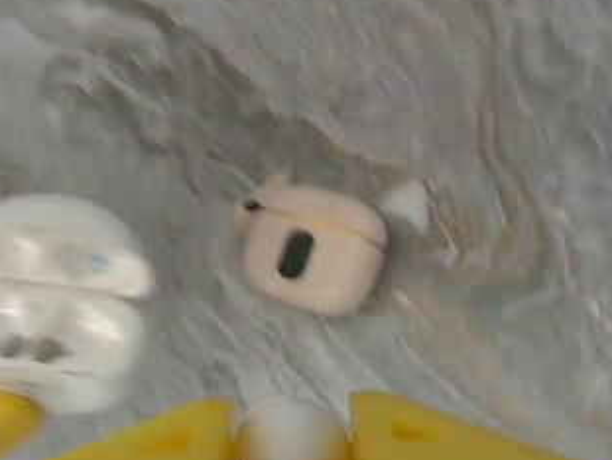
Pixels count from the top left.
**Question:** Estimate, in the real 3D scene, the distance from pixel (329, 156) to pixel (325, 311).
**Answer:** around 7.1 cm

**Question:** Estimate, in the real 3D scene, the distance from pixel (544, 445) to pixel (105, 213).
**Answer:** around 16.4 cm

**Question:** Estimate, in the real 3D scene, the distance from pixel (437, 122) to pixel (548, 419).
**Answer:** around 11.8 cm

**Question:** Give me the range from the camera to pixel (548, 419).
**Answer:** around 26.0 cm

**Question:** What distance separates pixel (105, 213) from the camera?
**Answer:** around 17.9 cm

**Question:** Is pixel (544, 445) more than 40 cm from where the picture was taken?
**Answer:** no

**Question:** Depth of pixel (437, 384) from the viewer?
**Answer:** around 27.8 cm

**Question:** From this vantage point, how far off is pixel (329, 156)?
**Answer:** around 32.3 cm

